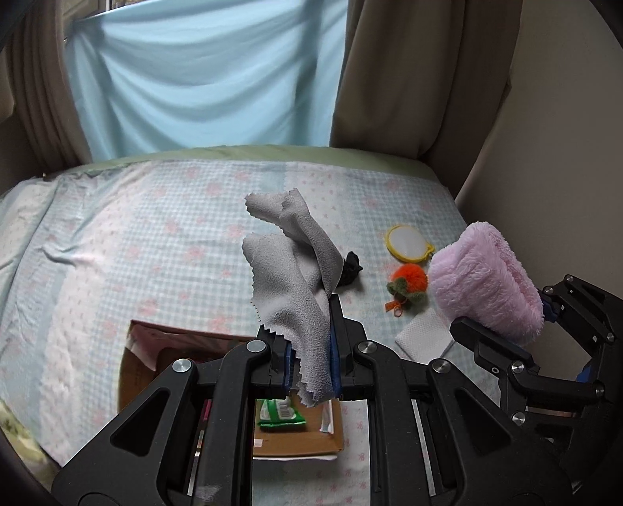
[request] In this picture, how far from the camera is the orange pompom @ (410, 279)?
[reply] roughly 44.0 cm
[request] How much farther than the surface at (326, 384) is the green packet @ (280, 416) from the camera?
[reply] roughly 21.8 cm
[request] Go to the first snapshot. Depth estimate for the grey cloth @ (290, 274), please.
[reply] roughly 9.7 cm
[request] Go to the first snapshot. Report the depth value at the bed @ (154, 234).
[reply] roughly 50.4 cm
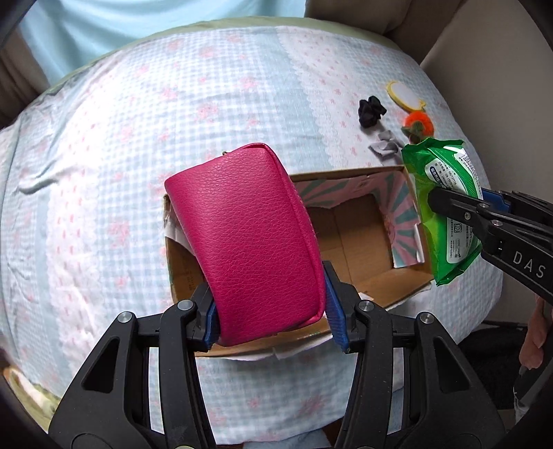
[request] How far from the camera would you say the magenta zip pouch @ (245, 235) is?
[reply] roughly 9.2 cm
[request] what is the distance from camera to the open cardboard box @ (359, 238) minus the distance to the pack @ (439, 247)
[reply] roughly 19.0 cm
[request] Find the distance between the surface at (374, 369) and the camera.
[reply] roughly 4.5 cm
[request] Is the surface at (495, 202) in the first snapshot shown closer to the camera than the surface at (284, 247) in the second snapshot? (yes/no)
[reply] no
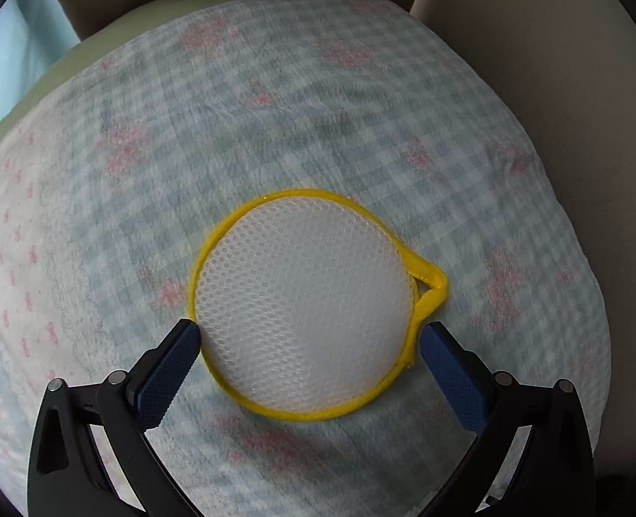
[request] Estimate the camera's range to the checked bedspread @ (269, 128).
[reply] roughly 13.7 cm
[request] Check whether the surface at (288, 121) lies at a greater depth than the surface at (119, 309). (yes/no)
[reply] yes
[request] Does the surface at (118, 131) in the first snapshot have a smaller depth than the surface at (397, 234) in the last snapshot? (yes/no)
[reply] no
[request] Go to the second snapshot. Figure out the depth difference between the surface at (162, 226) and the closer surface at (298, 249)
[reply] roughly 19.2 cm
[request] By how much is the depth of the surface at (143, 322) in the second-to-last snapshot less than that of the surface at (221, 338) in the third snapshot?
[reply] 3.8 cm
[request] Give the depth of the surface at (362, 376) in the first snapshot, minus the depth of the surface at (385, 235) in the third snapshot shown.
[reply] -4.9 cm
